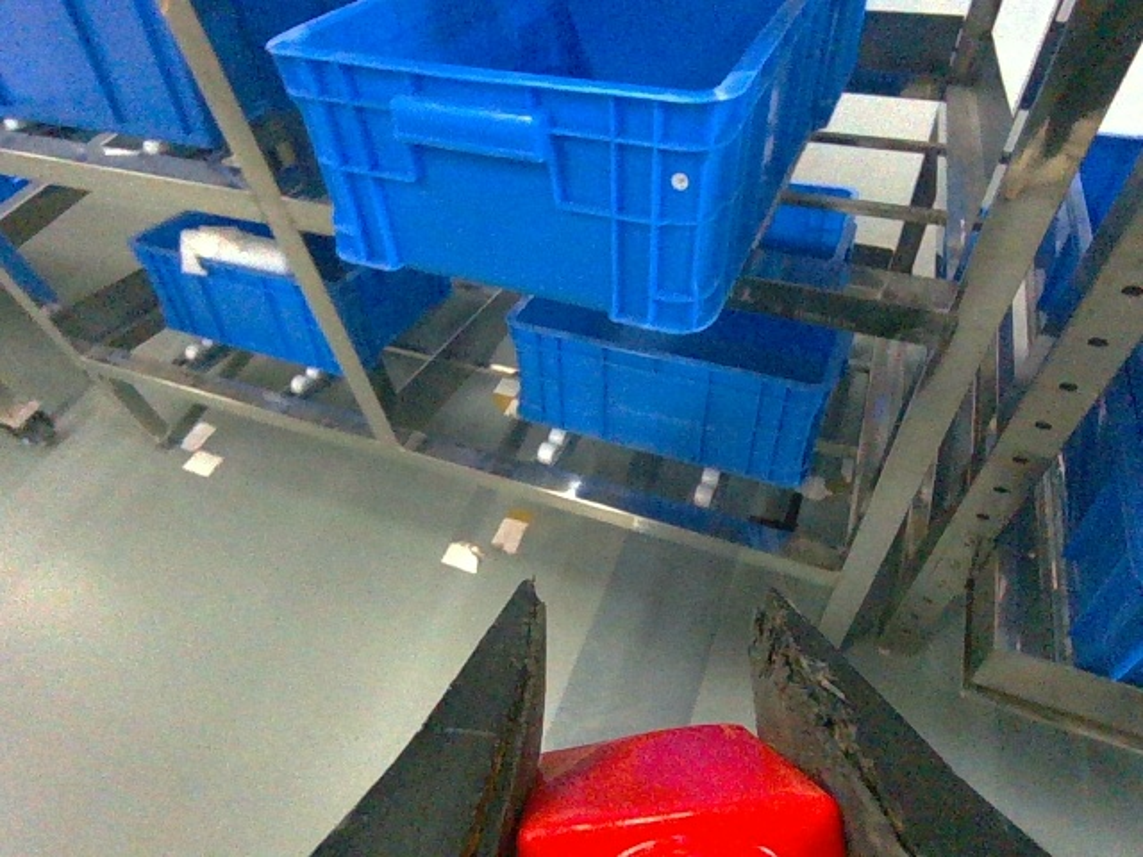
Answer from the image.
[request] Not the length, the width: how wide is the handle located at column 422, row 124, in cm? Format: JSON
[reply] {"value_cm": 2.7}
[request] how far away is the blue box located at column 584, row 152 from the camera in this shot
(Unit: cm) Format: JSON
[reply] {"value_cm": 43.3}
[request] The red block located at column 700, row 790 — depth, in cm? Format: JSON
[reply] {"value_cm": 7.3}
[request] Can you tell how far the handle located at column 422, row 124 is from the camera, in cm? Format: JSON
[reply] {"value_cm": 44.6}
